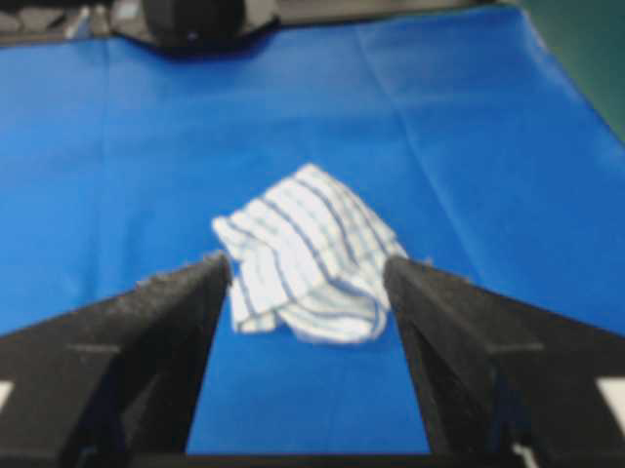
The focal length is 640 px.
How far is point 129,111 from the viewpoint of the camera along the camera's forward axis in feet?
2.089

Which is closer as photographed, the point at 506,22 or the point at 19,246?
the point at 19,246

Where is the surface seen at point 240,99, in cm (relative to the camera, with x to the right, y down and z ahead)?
(-7.0, -14.8, 65.2)

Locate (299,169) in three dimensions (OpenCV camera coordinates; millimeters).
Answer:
(-8, -66, 562)

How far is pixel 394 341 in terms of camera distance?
0.417 meters

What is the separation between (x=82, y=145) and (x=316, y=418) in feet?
1.189

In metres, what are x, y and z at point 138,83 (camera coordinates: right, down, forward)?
(-0.183, -0.172, 0.679)

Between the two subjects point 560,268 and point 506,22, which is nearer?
point 560,268

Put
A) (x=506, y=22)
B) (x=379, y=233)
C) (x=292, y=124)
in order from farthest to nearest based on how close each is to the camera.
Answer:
(x=506, y=22) > (x=292, y=124) > (x=379, y=233)

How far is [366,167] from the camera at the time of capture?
563 mm

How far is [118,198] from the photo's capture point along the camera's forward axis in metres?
0.532

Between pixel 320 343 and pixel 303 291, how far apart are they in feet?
0.127

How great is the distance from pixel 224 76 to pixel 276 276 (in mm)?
346

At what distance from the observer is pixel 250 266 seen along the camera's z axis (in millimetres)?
431

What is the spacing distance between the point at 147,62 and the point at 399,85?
0.282 meters

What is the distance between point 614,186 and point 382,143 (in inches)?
8.03

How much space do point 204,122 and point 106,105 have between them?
4.29 inches

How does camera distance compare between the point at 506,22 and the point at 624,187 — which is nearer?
the point at 624,187

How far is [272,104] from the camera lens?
0.645 meters

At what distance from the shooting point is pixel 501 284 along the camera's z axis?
458 millimetres

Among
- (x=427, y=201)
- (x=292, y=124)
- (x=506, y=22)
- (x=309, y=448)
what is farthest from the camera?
(x=506, y=22)

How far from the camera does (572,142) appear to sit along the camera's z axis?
590 millimetres

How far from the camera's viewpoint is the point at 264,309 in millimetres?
415
